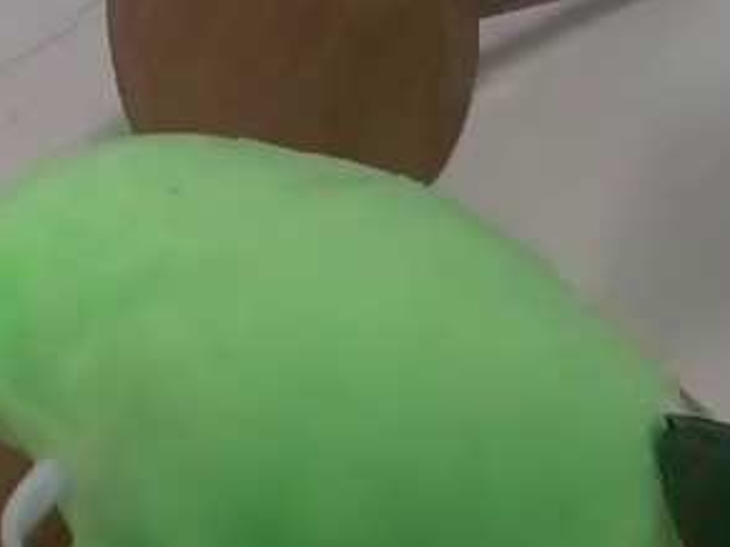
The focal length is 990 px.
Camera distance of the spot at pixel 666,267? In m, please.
0.23 m
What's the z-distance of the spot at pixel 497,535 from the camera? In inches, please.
4 in
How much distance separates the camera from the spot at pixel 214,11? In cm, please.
20 cm
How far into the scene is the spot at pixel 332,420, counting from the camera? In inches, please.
4 in
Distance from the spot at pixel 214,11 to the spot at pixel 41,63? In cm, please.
12 cm
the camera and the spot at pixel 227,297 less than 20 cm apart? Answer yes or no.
yes
